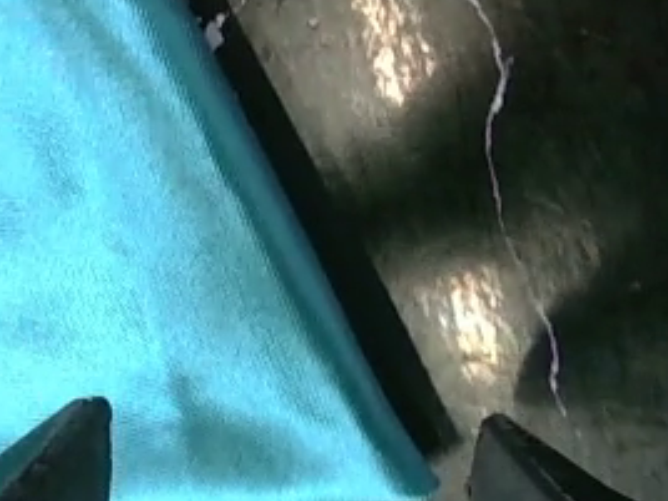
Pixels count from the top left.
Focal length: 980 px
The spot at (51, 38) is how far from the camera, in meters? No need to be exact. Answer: 0.16 meters
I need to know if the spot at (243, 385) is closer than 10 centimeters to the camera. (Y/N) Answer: N
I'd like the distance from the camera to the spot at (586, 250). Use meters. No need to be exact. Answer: 0.14 meters
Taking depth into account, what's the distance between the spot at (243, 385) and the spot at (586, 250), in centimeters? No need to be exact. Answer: 6 centimeters
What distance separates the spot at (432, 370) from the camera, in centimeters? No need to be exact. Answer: 16 centimeters
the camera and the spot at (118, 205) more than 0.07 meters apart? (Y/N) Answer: Y
